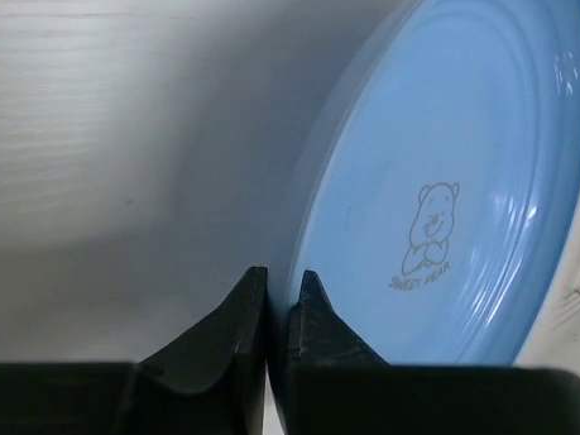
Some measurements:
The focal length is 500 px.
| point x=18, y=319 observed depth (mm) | 149 |
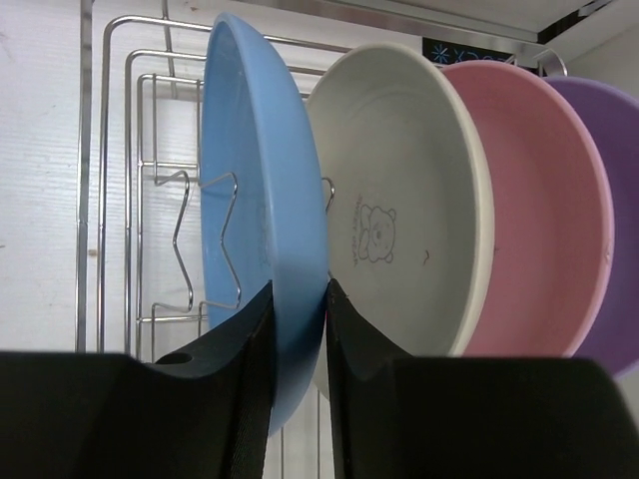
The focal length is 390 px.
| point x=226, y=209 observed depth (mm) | 262 |
